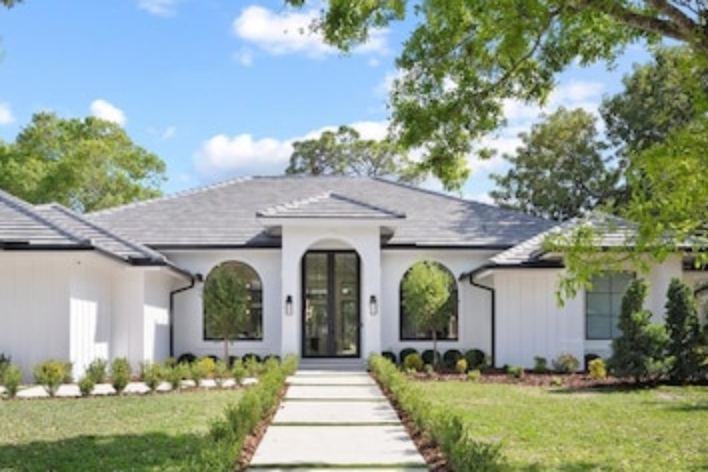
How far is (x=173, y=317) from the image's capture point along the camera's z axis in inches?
897

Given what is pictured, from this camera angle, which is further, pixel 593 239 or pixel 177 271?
pixel 177 271

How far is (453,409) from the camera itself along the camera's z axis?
1263 cm

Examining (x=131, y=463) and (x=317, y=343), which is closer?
(x=131, y=463)

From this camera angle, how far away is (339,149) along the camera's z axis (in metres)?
46.1

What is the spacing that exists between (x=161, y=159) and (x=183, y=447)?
36352mm

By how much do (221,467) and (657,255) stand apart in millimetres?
3800

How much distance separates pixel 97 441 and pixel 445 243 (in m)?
15.2

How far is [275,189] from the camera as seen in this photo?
2770cm

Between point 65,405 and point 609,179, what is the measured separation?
2843 cm

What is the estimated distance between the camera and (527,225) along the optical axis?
986 inches

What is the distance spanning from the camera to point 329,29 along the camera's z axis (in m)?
8.82

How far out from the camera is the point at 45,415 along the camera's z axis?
11738 mm

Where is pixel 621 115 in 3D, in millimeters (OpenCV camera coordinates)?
(11960, -5347, 35361)

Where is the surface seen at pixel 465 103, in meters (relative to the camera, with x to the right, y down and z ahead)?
(1.24, -1.48, 8.84)

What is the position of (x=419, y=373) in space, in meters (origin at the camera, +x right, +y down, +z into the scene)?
(1.74, 3.69, 20.32)

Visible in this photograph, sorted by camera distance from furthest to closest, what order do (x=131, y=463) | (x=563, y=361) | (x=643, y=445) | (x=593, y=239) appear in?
(x=563, y=361), (x=643, y=445), (x=131, y=463), (x=593, y=239)

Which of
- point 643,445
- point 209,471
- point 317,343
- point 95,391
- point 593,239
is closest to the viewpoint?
point 209,471

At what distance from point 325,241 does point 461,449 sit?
16.6 metres

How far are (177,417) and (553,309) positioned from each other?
40.3ft

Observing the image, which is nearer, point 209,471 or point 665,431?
point 209,471

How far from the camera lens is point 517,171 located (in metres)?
37.7

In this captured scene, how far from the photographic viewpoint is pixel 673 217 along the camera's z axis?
5.76 metres
